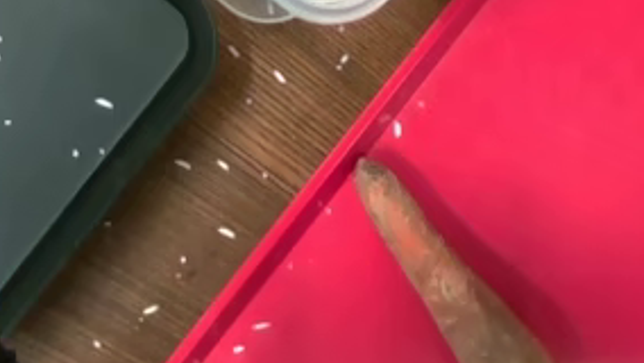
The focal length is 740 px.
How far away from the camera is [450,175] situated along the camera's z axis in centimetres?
30.3

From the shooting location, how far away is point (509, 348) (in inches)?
12.43

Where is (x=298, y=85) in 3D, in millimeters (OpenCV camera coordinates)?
(-9, -38, 290)

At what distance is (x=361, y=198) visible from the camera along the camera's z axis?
298mm

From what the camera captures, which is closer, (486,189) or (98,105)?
(98,105)

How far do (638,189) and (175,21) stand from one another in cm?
20.8

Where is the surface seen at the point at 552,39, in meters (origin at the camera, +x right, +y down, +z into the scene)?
(0.096, -0.059, 0.297)

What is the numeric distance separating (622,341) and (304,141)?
0.170 metres

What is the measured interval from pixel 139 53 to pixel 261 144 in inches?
2.28

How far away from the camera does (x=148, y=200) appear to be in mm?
291

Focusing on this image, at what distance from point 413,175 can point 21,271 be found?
6.06 inches

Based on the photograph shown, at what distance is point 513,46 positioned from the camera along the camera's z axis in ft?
0.968

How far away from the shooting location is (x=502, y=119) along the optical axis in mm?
301

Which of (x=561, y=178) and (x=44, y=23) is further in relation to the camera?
(x=561, y=178)

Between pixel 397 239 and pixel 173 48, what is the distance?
0.116m

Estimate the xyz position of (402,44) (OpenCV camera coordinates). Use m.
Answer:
(0.033, -0.056, 0.293)

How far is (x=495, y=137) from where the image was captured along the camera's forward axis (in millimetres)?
302

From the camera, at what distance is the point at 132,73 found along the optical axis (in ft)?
0.908

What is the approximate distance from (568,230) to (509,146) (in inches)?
1.84

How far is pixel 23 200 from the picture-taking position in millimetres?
281
